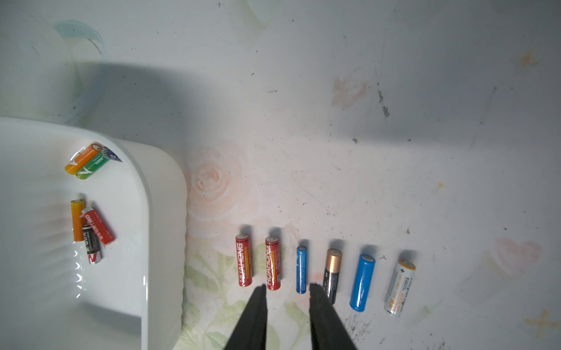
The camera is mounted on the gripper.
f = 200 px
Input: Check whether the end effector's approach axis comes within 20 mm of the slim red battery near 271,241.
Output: No.
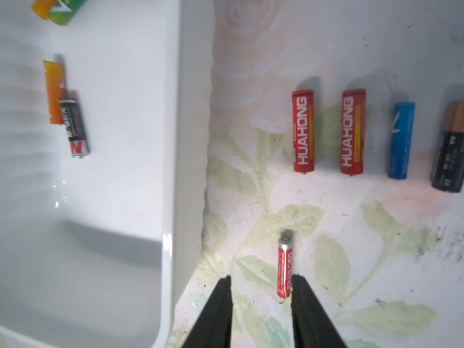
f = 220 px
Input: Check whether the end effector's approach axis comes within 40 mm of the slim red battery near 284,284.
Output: No.
